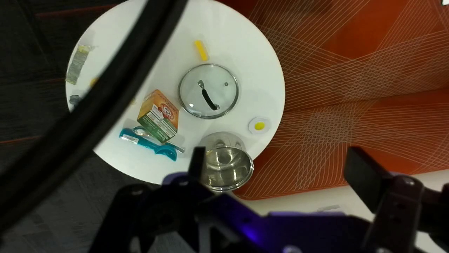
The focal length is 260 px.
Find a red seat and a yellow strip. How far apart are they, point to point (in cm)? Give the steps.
Red seat: at (336, 70), depth ~ 102.6 cm
Yellow strip: at (201, 50), depth ~ 65.0 cm
Difference in the image plane ~ 50.3 cm
Depth difference = 102.6 - 65.0 = 37.6 cm
Total distance = sqrt(difference in the image plane**2 + depth difference**2) = sqrt(50.3**2 + 37.6**2) = 62.8 cm
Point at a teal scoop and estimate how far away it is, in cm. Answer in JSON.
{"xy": [147, 142], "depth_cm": 76.5}
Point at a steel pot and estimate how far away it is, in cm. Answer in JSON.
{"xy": [225, 140], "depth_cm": 76.0}
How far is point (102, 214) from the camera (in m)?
1.945
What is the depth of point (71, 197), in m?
1.824
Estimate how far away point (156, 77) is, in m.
0.682
